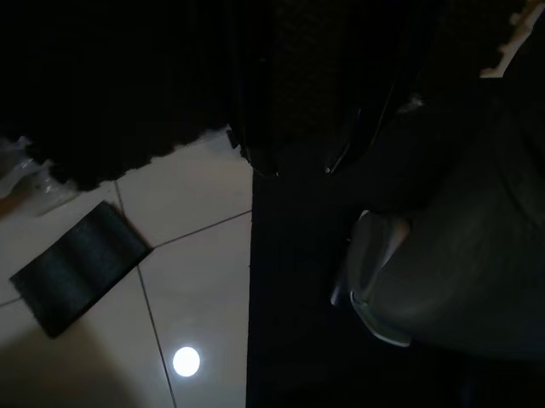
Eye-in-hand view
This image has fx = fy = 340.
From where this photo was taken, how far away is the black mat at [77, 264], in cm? 59.2 centimetres
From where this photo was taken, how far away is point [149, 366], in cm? 55.2 centimetres
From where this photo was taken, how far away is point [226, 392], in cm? 53.8 centimetres
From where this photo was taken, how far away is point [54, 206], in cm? 63.9 centimetres
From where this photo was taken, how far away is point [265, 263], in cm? 59.7 centimetres
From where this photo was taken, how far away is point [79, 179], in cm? 66.1 centimetres
